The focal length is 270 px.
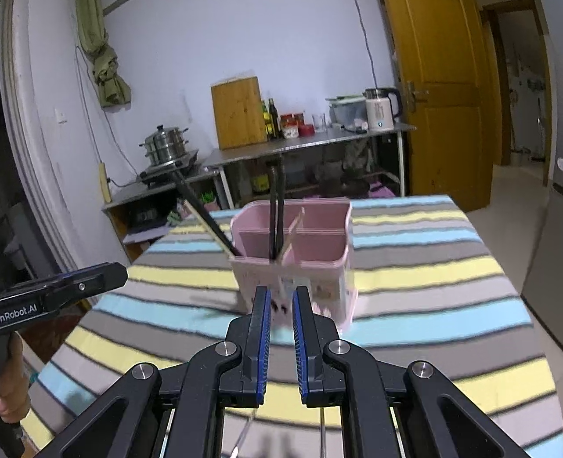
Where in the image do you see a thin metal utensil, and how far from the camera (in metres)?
(323, 451), 0.186 metres

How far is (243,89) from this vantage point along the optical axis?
1520 millimetres

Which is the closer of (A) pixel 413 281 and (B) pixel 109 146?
(A) pixel 413 281

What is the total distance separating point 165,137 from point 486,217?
2241 millimetres

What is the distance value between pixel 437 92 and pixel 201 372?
5.967 ft

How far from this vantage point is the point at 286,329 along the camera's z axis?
33.7 centimetres

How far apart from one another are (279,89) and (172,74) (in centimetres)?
72.0

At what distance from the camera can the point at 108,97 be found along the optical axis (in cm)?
135.3

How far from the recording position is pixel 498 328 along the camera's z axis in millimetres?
231

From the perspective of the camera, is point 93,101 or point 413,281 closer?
point 413,281

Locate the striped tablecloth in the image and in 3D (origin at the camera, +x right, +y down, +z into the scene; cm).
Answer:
(434,284), at (22.0, 7.9, 33.7)

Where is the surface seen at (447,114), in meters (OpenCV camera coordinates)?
(1.066, -0.727, 1.380)

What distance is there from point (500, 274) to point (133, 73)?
205.9 cm

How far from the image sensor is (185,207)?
1.423 metres

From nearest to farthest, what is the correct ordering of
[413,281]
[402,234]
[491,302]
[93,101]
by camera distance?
1. [491,302]
2. [413,281]
3. [402,234]
4. [93,101]

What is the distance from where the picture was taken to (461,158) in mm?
1524

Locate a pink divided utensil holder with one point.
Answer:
[294, 253]

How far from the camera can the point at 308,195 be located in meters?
1.739

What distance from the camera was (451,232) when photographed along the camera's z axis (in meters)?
0.428

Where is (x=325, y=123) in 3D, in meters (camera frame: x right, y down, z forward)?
(0.284, -0.677, 1.630)
